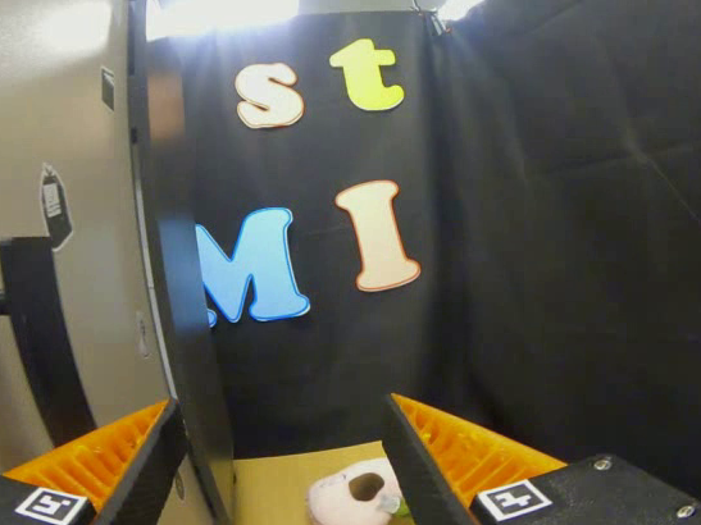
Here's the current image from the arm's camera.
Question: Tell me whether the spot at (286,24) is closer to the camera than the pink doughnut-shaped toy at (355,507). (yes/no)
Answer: No.

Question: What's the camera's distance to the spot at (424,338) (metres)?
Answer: 1.02 m.

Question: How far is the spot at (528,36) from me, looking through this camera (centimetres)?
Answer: 77 cm.

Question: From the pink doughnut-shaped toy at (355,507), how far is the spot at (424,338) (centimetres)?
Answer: 56 cm.

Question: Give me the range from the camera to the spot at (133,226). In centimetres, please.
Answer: 36 cm.

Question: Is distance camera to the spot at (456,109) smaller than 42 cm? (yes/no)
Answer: No.

